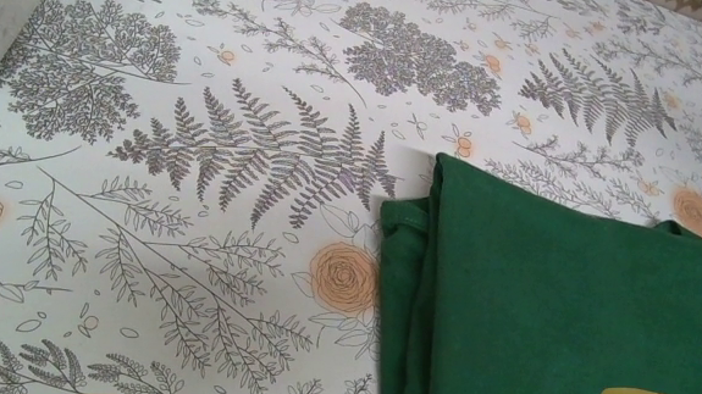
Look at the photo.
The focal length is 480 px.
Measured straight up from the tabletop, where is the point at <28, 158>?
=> The point at <28, 158> is 0 centimeters above the tabletop.
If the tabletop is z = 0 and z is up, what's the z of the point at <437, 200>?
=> Measured up from the tabletop, the point at <437, 200> is at 2 centimeters.
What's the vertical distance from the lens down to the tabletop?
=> The lens's height over the tabletop is 22 centimeters.
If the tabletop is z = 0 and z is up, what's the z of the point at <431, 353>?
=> The point at <431, 353> is 2 centimeters above the tabletop.
